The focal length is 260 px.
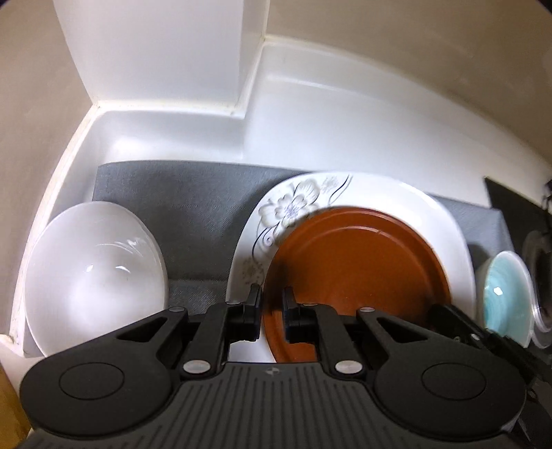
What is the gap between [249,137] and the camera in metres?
0.250

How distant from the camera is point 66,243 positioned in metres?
0.139

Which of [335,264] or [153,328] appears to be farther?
[335,264]

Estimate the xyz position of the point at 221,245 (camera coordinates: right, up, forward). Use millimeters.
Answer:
(-41, -11, 203)

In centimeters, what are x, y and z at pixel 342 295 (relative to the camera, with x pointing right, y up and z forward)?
(4.7, -4.4, 17.0)

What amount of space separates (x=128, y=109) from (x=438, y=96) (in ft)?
1.251

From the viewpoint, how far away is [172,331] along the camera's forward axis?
0.077 m

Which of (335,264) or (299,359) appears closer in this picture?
(299,359)

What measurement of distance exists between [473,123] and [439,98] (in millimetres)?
86

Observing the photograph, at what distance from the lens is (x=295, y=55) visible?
263 mm

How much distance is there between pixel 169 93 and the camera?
0.600 ft

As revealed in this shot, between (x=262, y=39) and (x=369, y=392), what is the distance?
31.2cm

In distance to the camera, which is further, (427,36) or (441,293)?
(427,36)

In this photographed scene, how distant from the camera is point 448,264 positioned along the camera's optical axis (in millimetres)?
192

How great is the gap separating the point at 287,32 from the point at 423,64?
7.07 inches

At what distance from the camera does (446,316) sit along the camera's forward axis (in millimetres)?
145

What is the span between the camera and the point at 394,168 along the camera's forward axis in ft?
0.864

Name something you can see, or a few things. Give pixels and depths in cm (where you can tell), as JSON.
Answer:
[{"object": "grey mat", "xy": [193, 204], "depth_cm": 20.9}, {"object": "clear white glass bowl", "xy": [93, 276]}]
